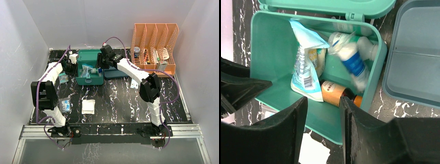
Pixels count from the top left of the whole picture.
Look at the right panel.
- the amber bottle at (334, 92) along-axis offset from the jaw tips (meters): 0.072
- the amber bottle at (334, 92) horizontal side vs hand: right
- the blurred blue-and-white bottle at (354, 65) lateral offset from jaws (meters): right: 0.046
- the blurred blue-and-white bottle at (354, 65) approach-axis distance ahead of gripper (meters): 0.069
